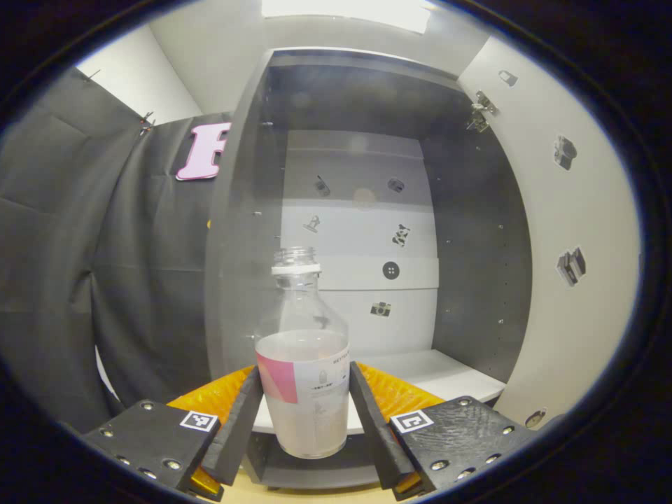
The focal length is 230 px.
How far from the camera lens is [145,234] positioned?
1.975 ft

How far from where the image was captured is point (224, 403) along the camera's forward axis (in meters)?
0.08

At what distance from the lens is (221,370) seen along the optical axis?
0.476 feet

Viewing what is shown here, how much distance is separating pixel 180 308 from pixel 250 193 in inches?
24.13

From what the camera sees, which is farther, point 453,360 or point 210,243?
point 453,360

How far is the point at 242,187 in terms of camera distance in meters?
0.20

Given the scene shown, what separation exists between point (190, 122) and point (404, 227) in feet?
3.59

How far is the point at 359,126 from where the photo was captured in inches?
20.65

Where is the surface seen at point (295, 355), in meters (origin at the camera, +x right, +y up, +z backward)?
(-0.020, -0.061, -0.103)

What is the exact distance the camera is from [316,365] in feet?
0.34

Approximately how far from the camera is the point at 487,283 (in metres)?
0.33

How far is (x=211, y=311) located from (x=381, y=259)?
0.40 metres

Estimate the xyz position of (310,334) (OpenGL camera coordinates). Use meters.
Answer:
(-0.012, -0.050, -0.110)

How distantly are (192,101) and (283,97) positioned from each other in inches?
89.14

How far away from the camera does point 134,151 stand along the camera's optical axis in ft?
2.12

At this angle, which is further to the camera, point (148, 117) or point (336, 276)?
point (148, 117)

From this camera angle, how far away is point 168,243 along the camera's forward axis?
618mm

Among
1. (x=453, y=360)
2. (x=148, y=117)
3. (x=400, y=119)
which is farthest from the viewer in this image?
(x=148, y=117)

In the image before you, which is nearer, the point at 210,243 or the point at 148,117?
the point at 210,243

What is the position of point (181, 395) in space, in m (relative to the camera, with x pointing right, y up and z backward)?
(-0.561, -0.630, -0.526)

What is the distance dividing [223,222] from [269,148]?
0.22 meters

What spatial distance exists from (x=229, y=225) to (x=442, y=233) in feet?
1.57

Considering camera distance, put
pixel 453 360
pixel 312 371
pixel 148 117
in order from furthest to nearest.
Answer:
pixel 148 117 > pixel 453 360 > pixel 312 371
